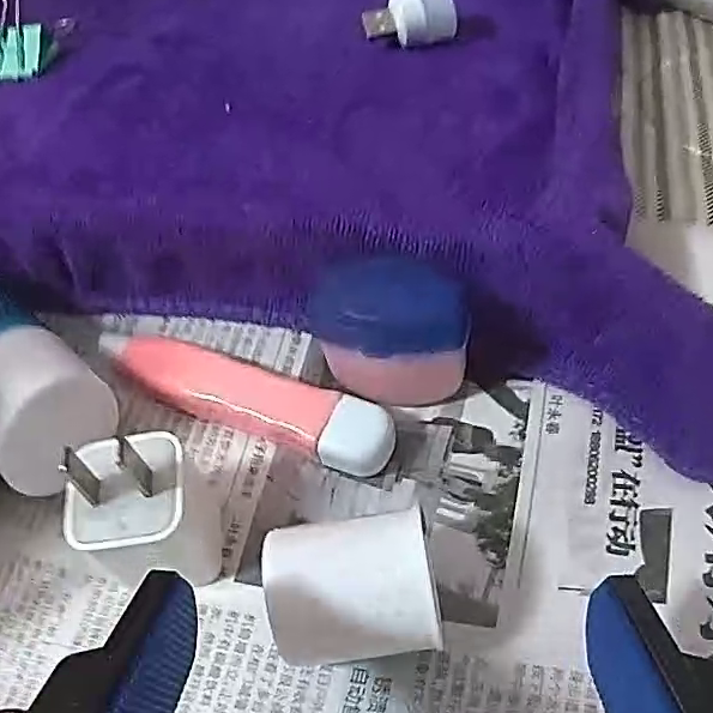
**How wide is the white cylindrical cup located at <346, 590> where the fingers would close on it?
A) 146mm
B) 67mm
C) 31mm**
C) 31mm

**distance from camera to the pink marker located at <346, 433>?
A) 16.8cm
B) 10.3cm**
A) 16.8cm

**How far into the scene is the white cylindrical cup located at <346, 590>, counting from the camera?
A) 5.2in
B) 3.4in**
A) 5.2in

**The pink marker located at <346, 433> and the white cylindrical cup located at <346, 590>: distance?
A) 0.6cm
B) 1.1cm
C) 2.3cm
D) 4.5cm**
D) 4.5cm

